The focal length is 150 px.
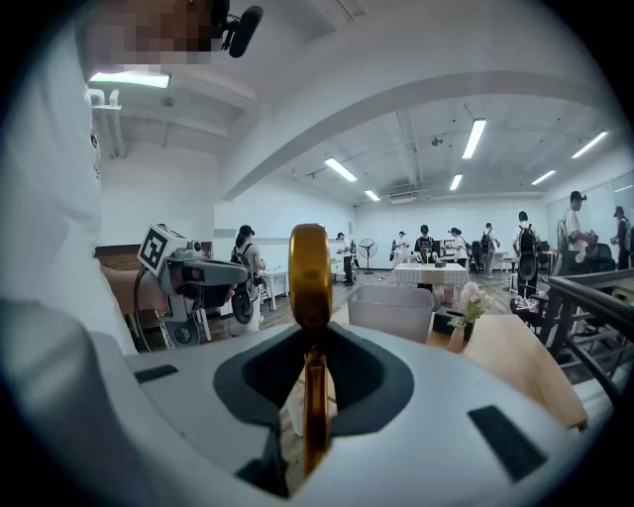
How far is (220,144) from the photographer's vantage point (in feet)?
6.710

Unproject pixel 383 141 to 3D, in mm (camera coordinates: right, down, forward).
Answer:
(1468, -2399, 2640)

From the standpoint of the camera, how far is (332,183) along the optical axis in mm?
4711

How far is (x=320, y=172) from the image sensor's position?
3.951 m

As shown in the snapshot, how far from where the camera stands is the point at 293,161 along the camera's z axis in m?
3.247

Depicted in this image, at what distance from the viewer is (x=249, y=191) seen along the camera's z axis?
290.1 cm

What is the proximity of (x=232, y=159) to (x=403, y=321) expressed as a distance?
2.719 meters

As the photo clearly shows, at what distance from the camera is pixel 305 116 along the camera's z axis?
0.978 meters

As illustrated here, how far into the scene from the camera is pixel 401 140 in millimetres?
2546

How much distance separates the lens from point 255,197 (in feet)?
9.898

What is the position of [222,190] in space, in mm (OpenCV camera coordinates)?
(-1574, -1024, 2165)

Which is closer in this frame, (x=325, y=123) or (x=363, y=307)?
(x=363, y=307)

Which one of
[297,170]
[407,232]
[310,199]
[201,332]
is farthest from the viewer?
[407,232]

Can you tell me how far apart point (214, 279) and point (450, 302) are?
355.2 centimetres

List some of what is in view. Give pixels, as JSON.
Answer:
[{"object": "hanger", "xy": [310, 272]}]

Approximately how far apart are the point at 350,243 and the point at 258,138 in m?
3.668

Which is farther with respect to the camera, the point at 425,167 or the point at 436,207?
the point at 436,207

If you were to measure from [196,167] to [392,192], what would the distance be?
617.5 cm
